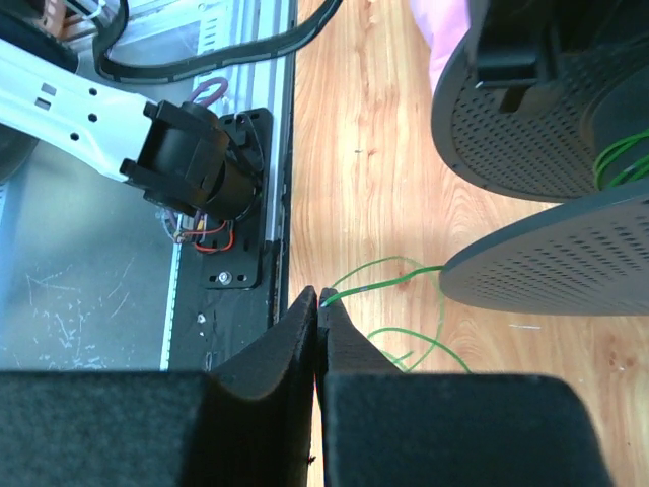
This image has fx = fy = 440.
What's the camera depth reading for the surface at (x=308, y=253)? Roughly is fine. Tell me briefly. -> Looks like 0.43 m.
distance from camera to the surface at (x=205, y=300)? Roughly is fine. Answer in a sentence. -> I'd say 0.47 m.
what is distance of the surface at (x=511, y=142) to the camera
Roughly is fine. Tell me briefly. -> Estimated at 0.17 m.
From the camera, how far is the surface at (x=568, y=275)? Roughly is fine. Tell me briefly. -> Roughly 0.12 m.
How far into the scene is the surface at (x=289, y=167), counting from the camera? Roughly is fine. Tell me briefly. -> Roughly 0.47 m from the viewpoint.
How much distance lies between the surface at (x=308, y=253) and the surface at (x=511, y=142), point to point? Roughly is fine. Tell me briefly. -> Around 0.28 m.
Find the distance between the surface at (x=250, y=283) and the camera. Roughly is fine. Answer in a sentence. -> I'd estimate 0.44 m.
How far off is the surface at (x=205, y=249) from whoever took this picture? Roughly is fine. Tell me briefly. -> Close to 0.47 m.
